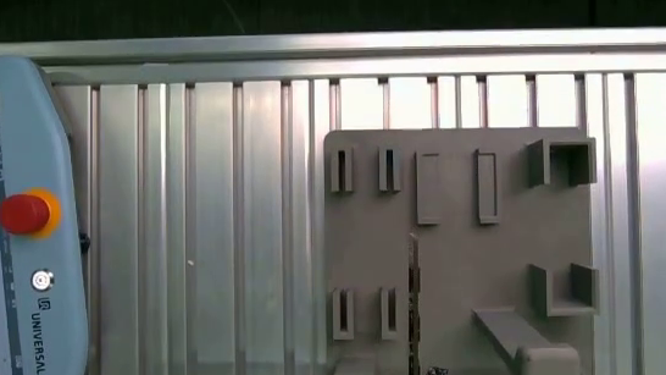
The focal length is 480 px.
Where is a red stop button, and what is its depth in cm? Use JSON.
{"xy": [23, 215], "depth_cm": 33.5}
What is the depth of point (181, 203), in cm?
38.8
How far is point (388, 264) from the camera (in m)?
0.377
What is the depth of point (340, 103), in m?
0.388
